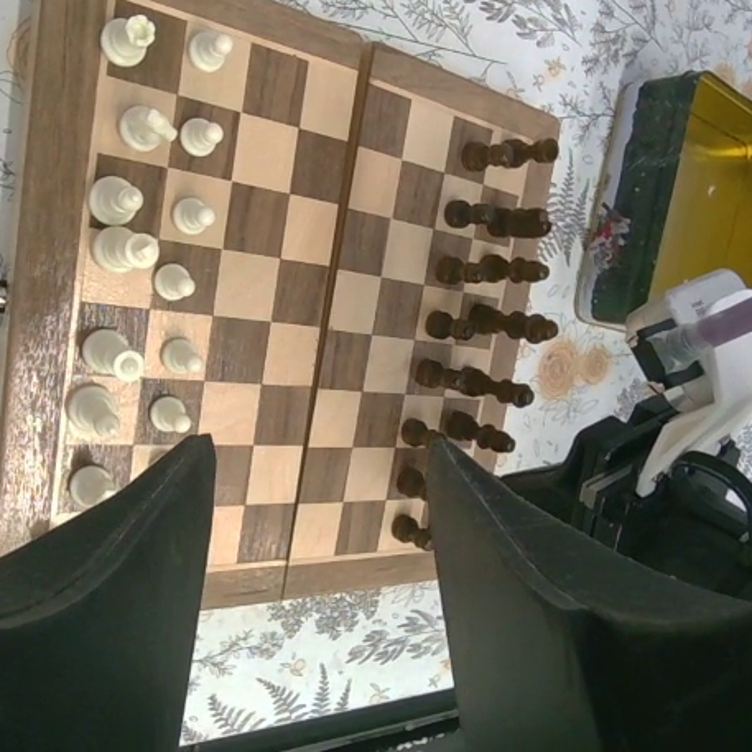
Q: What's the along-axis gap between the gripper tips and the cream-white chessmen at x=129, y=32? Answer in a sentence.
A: The axial distance from the jaws to the cream-white chessmen at x=129, y=32 is 7.0 in.
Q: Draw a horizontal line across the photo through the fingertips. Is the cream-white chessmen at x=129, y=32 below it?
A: No.
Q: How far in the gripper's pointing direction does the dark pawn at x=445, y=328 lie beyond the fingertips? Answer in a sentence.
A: Ignoring sideways offset, the dark pawn at x=445, y=328 is ahead of the fingertips along the tool axis by 7.4 in.
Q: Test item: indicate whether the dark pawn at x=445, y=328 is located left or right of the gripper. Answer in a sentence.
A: With the gripper as reference, the dark pawn at x=445, y=328 sits to the right.
